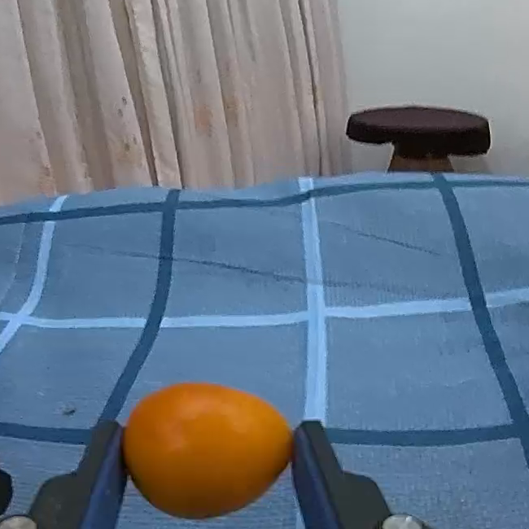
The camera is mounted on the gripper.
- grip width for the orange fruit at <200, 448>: 39 millimeters
